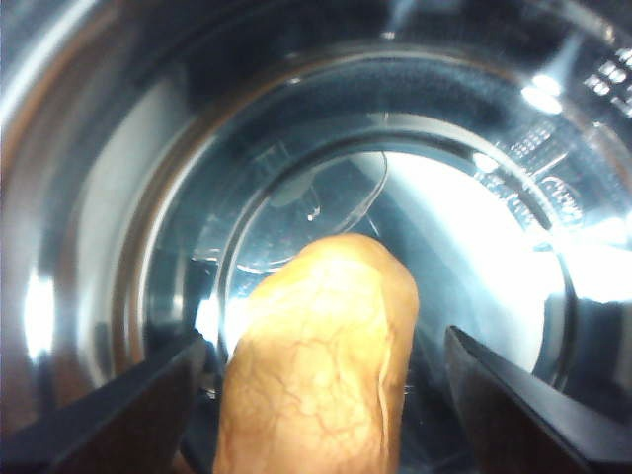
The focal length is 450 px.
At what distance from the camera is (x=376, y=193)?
0.609 feet

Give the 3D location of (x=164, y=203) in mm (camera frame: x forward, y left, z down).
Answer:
(169, 60, -12)

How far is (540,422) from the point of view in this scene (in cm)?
8.0

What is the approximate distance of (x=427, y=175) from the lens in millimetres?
183

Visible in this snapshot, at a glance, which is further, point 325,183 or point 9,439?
point 325,183

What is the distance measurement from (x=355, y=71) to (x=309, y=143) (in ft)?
0.11

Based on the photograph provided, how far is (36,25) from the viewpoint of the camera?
0.10 m

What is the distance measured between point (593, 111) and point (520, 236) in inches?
2.15

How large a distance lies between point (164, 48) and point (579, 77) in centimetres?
12.4

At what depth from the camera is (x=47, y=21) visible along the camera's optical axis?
0.338ft

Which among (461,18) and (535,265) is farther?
(535,265)

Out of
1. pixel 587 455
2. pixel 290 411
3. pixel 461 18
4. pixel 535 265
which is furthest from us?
pixel 535 265

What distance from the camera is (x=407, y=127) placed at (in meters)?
0.18

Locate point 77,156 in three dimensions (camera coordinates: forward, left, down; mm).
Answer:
(127, 70, -22)

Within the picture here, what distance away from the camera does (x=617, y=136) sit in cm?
13.9

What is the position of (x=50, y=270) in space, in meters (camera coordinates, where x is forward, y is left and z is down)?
(0.127, 0.077, 0.010)

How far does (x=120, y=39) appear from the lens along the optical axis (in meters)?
0.12

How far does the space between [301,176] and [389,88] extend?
0.165ft

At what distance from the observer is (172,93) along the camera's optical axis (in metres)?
0.15

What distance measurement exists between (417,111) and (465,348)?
0.10 metres

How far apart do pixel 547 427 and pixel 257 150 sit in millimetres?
135

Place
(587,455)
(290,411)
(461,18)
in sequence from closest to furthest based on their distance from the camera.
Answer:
1. (587,455)
2. (290,411)
3. (461,18)

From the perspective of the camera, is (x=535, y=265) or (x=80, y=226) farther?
(x=535, y=265)
